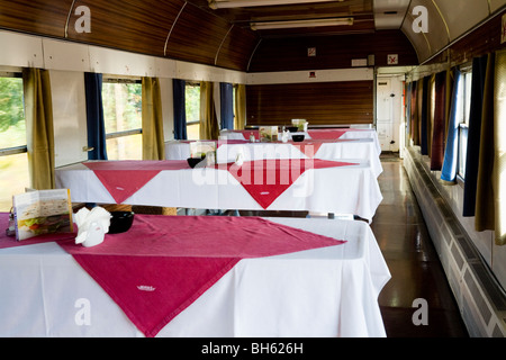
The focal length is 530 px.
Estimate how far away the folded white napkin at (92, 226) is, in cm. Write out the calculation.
Endpoints: (92, 207), (92, 246)
Physical size ≈ 19.6 cm
Size in pixels = 246 - 207 = 39 px
Depth = focal length · physical size / size in pixels = 530 · 19.6 / 39 = 266.4 cm
